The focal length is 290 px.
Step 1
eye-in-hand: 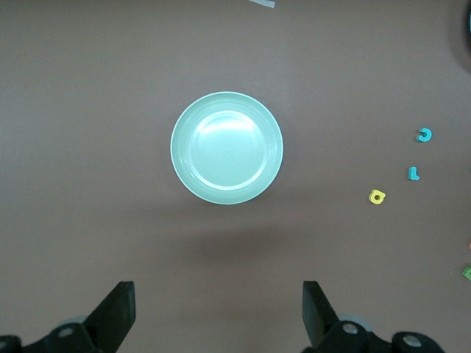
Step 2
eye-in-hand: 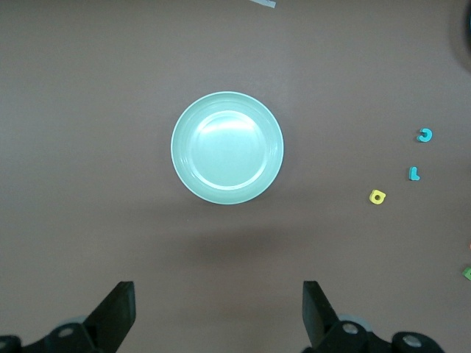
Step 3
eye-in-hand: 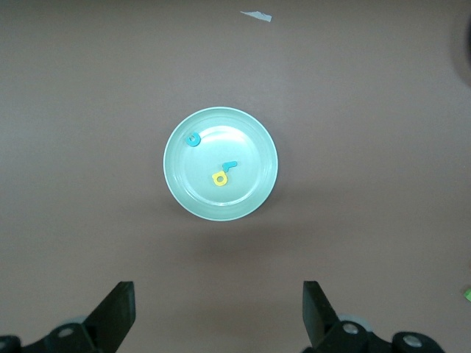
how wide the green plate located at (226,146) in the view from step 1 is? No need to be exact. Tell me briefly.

Around 20 centimeters, I'd say.

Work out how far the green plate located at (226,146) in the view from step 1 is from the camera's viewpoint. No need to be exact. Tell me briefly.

It's roughly 52 centimeters from the lens.

